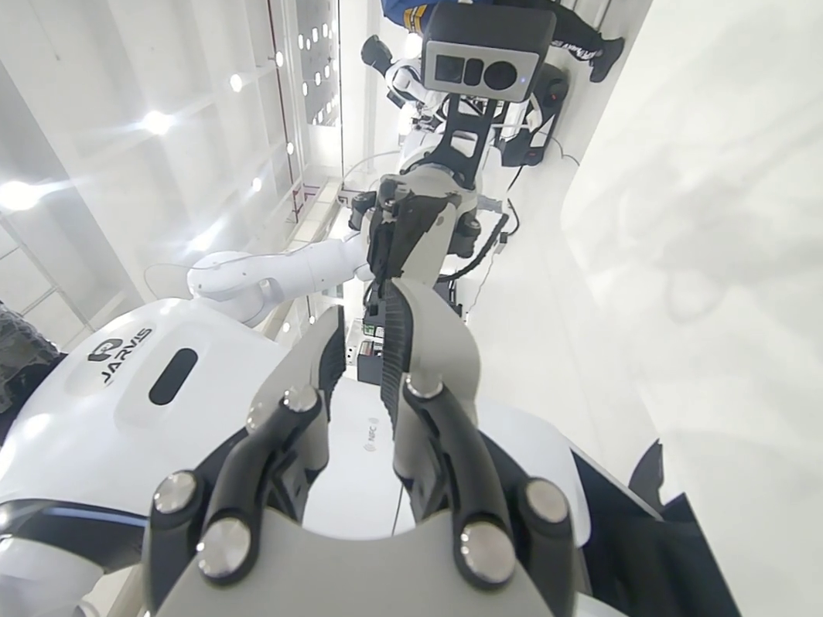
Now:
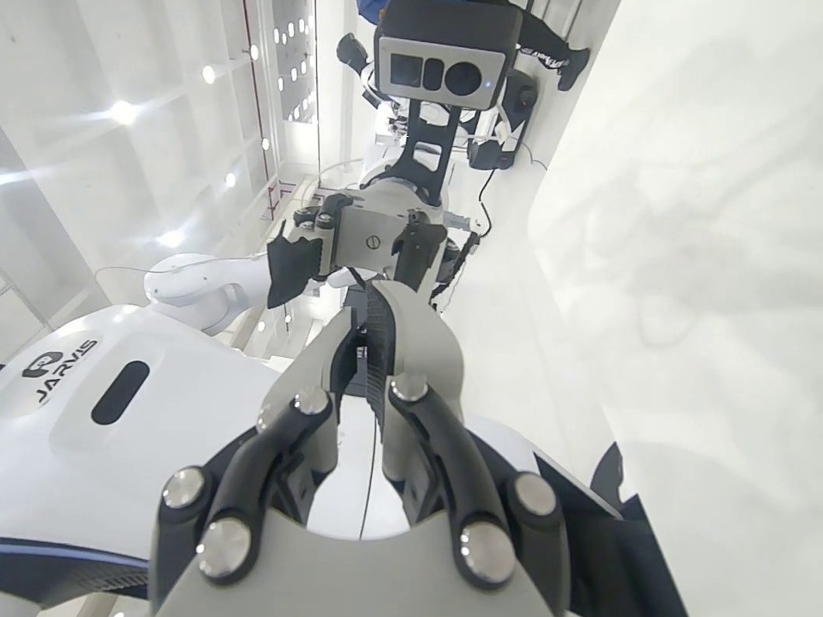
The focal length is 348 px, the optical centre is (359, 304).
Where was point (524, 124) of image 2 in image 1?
[554, 118]
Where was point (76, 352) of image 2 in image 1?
[134, 339]
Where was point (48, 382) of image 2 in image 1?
[111, 365]
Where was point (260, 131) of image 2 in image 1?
[285, 136]
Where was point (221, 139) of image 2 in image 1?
[248, 145]
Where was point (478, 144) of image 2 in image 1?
[506, 140]
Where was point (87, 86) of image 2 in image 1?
[124, 99]
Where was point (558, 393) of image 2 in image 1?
[591, 395]
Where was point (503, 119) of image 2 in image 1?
[534, 108]
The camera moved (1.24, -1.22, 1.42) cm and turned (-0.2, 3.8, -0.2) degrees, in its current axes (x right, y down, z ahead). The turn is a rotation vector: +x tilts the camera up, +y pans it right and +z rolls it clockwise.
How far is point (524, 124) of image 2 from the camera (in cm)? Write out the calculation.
In image 1: (554, 118)
Lens distortion: small
Without the rotation = (554, 118) rotated by (0.2, -3.8, 0.2) degrees = (526, 123)
Disparity in x = 526 - 524 = 2 px, too small to triangulate
Estimated depth ≈ 275.7 cm
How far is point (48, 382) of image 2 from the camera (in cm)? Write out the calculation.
In image 1: (111, 365)
Lens distortion: small
Without the rotation = (111, 365) rotated by (0.2, -3.8, 0.2) degrees = (74, 366)
Disparity in x = 74 - 48 = 26 px
Pixels from centre = 74 - 359 = -285 px
Depth = (focal length × move right - pixels from centre × move ahead) / disparity = (348 × 1.24 - (-285) × 1.42) / 26 = (431.52 - (-404.7)) / 26 = 836.22 / 26 = 32.2 cm
